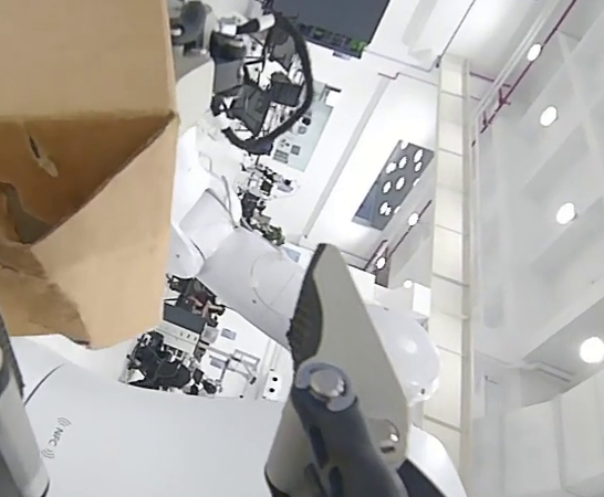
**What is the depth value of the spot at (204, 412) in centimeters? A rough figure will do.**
About 50 cm

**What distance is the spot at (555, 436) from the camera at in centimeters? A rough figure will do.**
About 565 cm

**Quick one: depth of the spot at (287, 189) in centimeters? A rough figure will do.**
About 730 cm

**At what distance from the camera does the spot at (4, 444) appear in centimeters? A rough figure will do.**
About 8 cm

